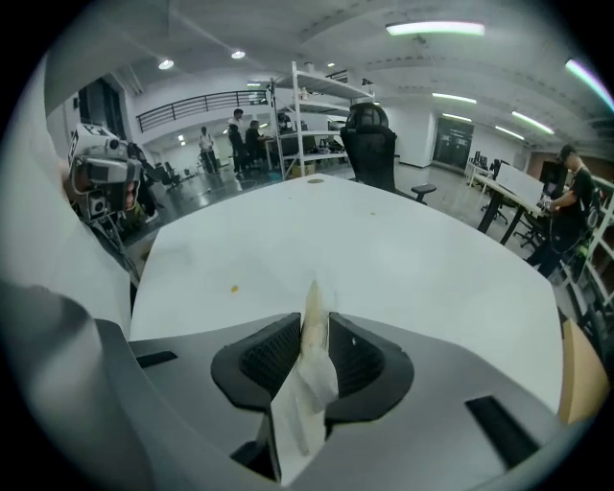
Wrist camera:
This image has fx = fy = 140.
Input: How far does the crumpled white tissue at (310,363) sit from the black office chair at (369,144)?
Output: 3.1 ft
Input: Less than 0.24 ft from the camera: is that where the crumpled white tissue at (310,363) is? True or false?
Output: false
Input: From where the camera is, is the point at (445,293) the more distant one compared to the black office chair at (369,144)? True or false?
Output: false
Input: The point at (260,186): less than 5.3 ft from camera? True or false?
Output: false
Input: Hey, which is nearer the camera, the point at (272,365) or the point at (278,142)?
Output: the point at (272,365)
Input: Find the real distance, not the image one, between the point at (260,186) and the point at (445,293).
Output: 8.9 ft
